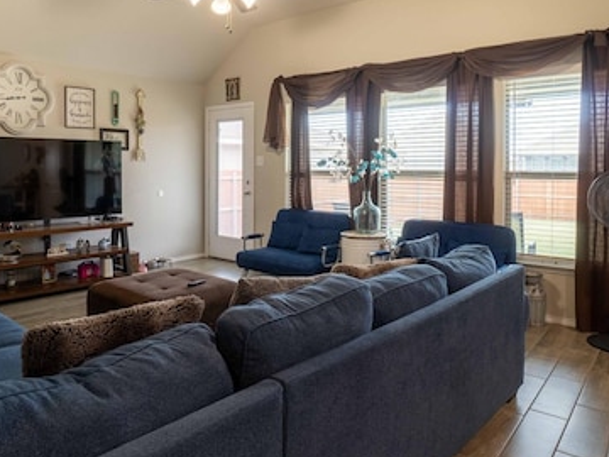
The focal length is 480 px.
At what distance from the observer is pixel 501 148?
14.0 ft

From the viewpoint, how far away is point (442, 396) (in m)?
2.01

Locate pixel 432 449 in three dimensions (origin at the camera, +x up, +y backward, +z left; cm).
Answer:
(-84, -200, -48)

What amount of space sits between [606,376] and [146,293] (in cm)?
290

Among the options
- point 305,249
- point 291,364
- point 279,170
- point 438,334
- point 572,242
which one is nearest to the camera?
point 291,364

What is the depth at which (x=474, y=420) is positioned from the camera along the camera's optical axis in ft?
7.65

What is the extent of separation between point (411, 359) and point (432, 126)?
334 centimetres

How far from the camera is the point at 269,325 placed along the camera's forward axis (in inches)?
53.9

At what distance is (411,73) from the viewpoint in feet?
14.8

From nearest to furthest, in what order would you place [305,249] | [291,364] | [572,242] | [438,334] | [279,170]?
1. [291,364]
2. [438,334]
3. [572,242]
4. [305,249]
5. [279,170]

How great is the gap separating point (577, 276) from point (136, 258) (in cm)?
420

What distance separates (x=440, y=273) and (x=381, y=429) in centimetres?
81

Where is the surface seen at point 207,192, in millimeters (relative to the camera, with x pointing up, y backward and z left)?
(523, -6528, 1376)

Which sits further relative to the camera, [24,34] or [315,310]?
[24,34]

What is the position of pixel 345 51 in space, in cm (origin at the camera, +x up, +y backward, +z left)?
(192, -504, -44)

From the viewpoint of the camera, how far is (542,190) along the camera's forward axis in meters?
4.17

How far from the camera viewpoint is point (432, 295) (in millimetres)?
2073

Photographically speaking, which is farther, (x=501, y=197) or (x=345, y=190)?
(x=345, y=190)

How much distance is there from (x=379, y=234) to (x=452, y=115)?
1.26 metres

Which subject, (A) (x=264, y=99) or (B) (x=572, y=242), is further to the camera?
(A) (x=264, y=99)

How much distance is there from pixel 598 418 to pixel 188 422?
240 centimetres

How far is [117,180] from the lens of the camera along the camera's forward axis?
5.20m

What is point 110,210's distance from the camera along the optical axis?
519 cm
